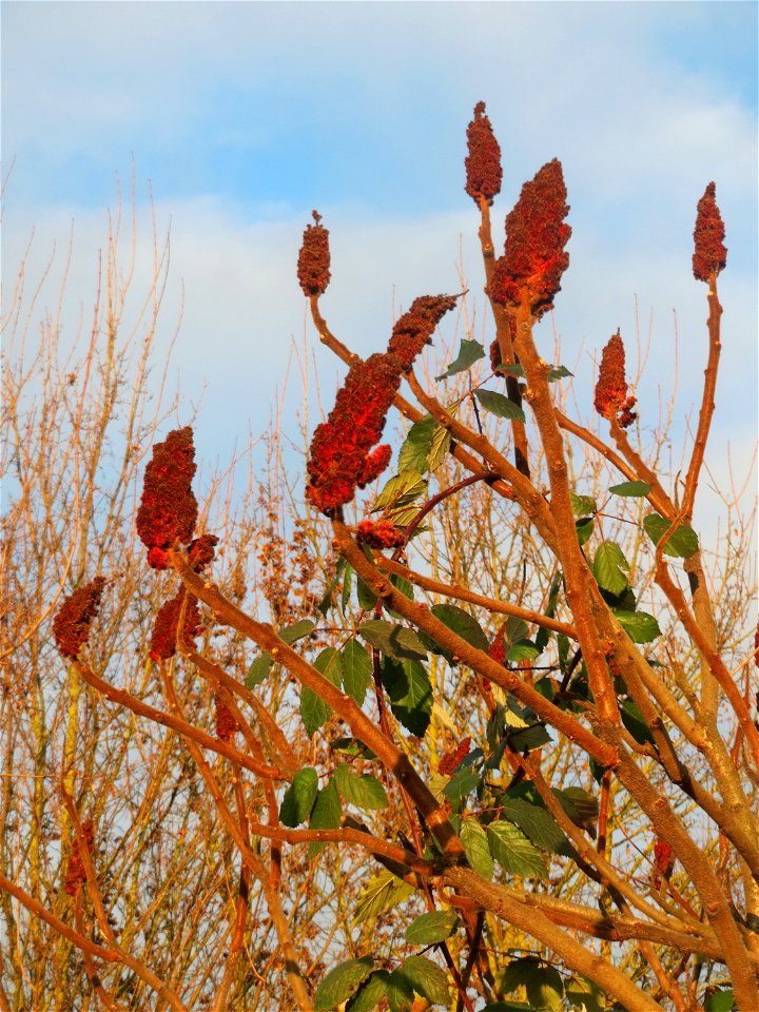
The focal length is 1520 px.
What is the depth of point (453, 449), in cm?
176.3
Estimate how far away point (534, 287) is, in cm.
143.2
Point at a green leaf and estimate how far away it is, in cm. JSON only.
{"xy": [314, 701], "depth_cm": 166.1}
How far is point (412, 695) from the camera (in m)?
1.69
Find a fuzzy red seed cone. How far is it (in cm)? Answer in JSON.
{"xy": [534, 245], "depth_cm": 144.7}
